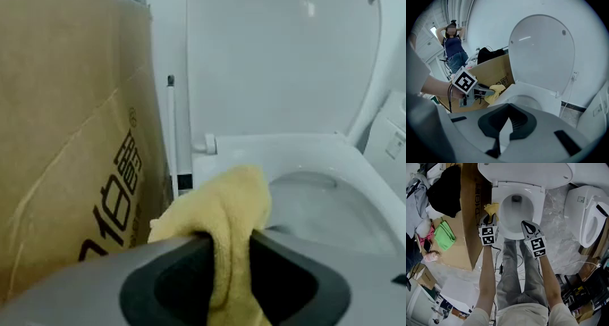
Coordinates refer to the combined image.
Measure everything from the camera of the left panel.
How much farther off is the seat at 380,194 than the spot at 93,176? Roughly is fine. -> 43mm
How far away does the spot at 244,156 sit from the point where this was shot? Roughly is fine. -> 270mm
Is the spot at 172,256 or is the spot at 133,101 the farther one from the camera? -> The spot at 133,101
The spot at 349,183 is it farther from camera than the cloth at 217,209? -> Yes
